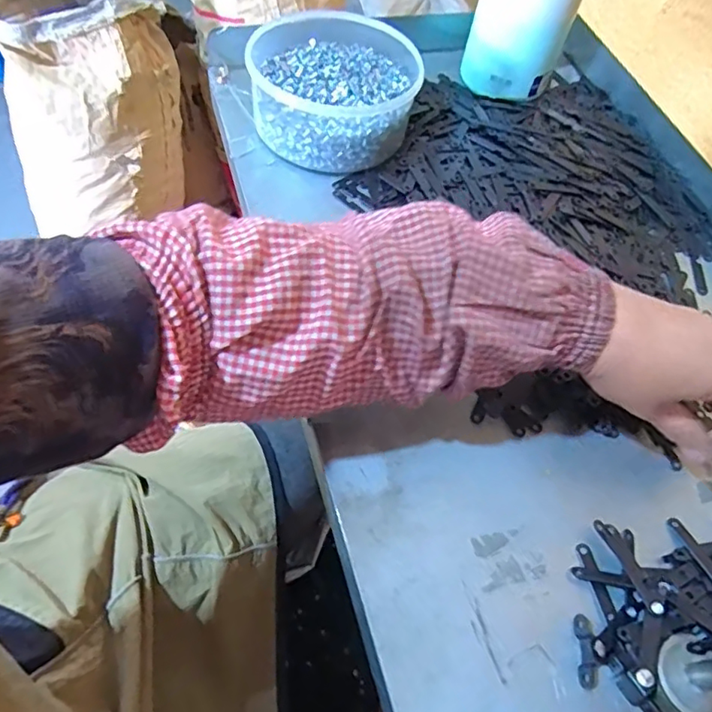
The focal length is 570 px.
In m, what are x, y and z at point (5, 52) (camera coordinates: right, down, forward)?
(-0.631, -0.546, 1.011)

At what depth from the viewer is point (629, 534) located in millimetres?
350

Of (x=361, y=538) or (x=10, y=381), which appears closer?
(x=10, y=381)

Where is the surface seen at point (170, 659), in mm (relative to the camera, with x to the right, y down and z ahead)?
(-159, 259, 490)

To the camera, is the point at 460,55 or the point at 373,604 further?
the point at 460,55

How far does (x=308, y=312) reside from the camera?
0.902ft

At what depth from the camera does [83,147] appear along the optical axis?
107.7 cm

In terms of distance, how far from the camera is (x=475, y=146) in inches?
20.68

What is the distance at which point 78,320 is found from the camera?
0.707ft

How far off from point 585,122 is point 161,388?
49.6 centimetres

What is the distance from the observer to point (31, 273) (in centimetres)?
21.3

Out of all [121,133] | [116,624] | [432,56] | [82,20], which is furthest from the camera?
[121,133]

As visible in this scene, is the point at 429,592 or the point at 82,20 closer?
the point at 429,592

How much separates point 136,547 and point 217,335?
0.287m

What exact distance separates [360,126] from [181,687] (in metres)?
0.497

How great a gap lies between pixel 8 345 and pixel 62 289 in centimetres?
3.2

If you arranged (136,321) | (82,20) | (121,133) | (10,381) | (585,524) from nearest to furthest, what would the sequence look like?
1. (10,381)
2. (136,321)
3. (585,524)
4. (82,20)
5. (121,133)

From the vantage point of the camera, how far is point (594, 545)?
0.343m

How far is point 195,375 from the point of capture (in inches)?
10.83

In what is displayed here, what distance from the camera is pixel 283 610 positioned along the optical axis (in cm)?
68.6

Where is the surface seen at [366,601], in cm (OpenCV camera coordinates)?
(0.6, 13.4, 31.4)

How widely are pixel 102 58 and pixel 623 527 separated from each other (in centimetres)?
113.6

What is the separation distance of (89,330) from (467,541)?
0.238 meters
